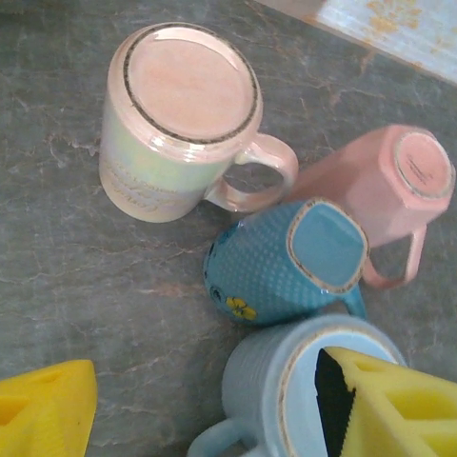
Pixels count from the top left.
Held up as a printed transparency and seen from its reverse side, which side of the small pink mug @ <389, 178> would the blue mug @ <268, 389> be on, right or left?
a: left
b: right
b
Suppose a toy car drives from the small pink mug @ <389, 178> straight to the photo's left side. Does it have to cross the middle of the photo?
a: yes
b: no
a
